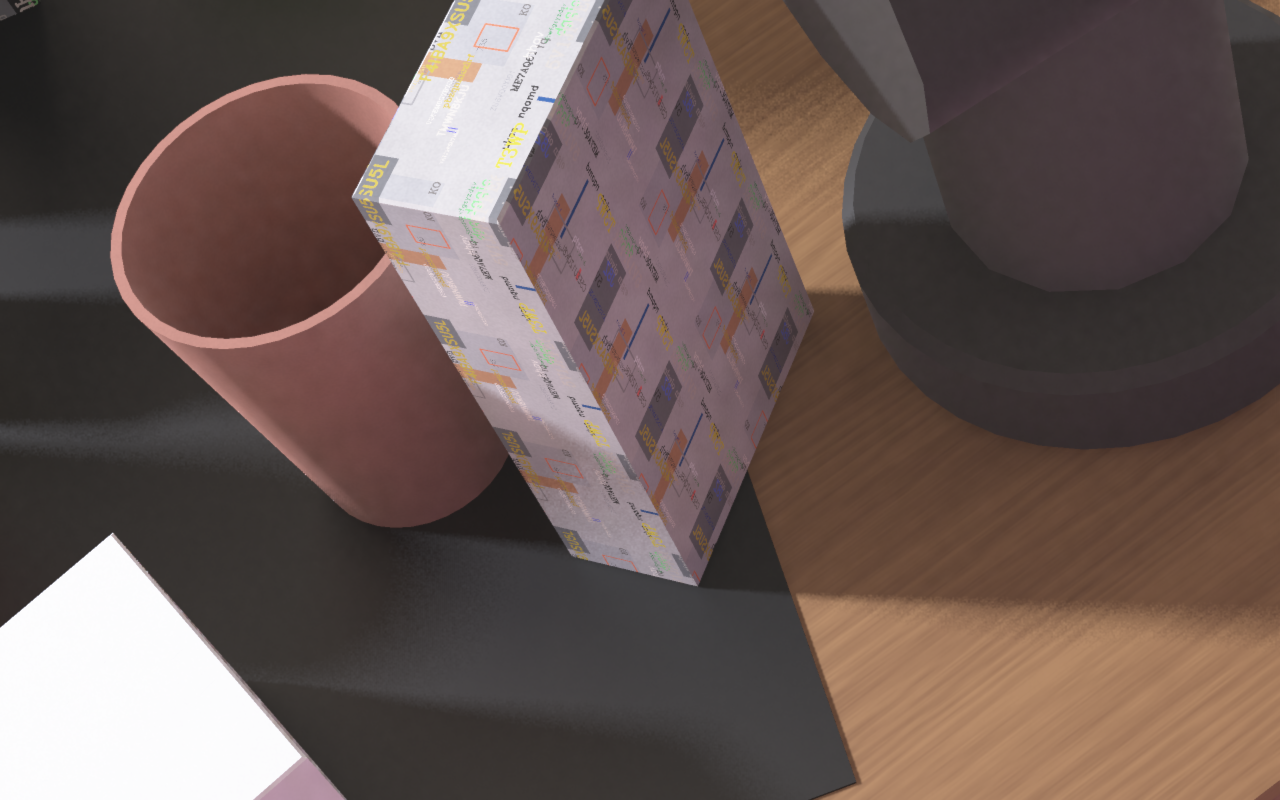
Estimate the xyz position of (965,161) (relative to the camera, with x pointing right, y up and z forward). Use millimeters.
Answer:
(81, 59, 675)

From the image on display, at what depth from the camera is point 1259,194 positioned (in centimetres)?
70.4

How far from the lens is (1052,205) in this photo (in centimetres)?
67.4

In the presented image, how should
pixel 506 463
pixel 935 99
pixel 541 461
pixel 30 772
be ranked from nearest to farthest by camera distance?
pixel 935 99
pixel 30 772
pixel 541 461
pixel 506 463

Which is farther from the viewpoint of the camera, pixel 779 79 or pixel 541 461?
pixel 779 79

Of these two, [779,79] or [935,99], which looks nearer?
[935,99]

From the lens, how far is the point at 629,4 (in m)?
0.629

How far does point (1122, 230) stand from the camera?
68.2cm

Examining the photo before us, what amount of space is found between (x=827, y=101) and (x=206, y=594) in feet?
0.764

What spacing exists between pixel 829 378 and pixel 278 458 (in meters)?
0.165

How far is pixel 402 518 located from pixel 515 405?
101 millimetres

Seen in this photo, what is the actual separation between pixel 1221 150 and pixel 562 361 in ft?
0.586

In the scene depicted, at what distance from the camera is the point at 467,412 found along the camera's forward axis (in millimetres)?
736

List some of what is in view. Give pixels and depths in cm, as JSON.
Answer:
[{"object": "box", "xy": [595, 263], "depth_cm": 63.8}]

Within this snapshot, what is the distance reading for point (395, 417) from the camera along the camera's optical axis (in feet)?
2.340

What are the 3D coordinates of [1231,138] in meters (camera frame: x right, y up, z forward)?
(0.151, 0.067, 0.690)

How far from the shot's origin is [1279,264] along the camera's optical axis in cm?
69.1

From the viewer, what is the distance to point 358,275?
2.521 feet
